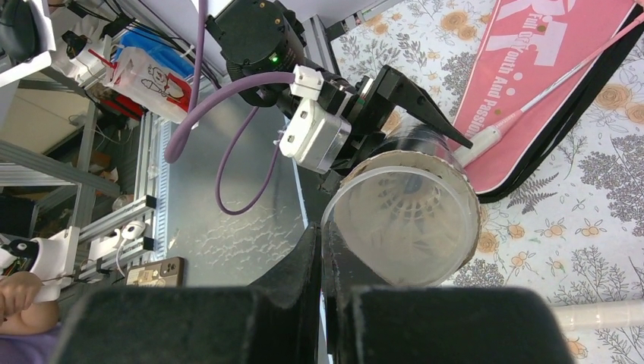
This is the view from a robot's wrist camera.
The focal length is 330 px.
nearest to cam (the surface at (495, 117)|the surface at (140, 62)): the surface at (495, 117)
the surface at (19, 291) z distance from camera: 619 millimeters
the surface at (415, 279) depth estimate: 151 millimeters
lens-to-surface at (96, 112) distance: 2435 millimeters
the surface at (432, 137) camera range: 224 millimeters
true distance the surface at (415, 279) to the surface at (140, 62): 745 millimeters
the surface at (336, 118) distance to camera: 223 millimeters
